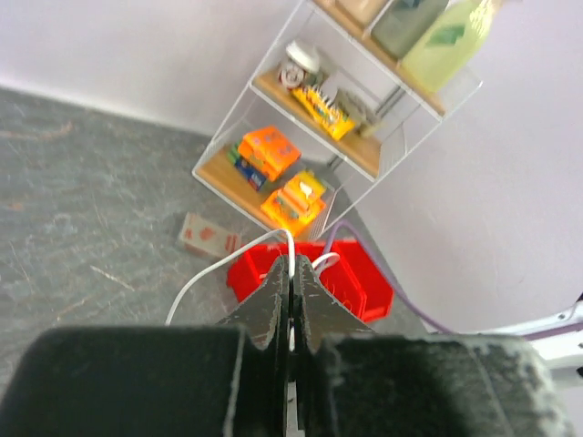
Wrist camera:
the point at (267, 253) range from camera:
0.647 m
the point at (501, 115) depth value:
0.860 m
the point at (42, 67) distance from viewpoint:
0.641 m
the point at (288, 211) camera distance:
0.798 m
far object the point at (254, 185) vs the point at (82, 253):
The point at (254, 185)
